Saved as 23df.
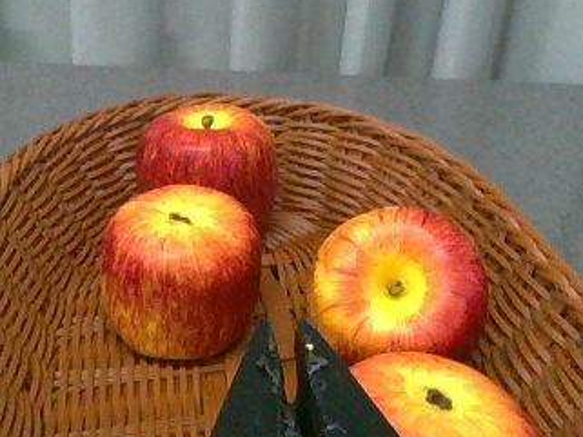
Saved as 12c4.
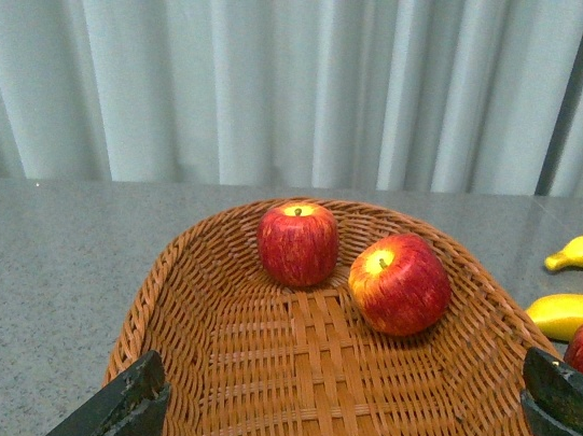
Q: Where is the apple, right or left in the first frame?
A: Left.
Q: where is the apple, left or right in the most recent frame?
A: Right.
